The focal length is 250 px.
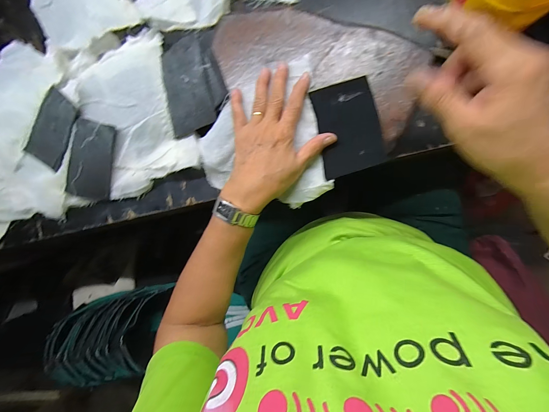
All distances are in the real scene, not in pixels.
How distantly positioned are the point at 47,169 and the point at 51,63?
160 mm

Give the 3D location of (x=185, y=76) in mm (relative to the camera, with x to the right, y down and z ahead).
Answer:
(-117, -171, 322)

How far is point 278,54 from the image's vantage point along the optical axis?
12.39 inches

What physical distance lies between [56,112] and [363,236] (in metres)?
0.46

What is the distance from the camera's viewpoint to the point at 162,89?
1.100 ft

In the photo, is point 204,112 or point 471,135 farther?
point 204,112

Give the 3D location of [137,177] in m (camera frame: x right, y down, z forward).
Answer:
(-0.201, -0.042, 0.358)

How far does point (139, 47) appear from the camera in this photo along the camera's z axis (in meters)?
0.34

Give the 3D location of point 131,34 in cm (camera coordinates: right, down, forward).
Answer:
(-19.9, -23.8, 33.9)

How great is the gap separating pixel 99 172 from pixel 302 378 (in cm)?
37.1

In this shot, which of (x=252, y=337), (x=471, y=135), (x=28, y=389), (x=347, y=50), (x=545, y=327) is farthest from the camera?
(x=28, y=389)

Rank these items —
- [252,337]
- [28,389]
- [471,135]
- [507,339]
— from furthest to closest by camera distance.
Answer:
[28,389]
[252,337]
[471,135]
[507,339]

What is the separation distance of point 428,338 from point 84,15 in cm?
54.6

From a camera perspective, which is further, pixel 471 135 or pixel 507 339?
pixel 471 135

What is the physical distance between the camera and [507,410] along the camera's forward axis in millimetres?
137

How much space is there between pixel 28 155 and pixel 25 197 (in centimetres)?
8.5

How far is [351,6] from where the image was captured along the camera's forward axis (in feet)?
1.03

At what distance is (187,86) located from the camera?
1.050 feet

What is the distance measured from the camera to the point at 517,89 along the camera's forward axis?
0.552ft

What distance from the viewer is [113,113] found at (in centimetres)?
33.6

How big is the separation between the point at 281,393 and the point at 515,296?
0.50 meters

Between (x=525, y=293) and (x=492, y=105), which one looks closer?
(x=492, y=105)

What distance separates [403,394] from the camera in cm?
16.4
